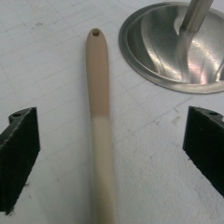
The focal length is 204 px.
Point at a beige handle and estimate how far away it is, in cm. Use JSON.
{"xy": [101, 116], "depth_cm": 17.7}
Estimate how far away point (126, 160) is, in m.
0.162
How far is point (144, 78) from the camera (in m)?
0.205
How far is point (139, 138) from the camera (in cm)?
17.1
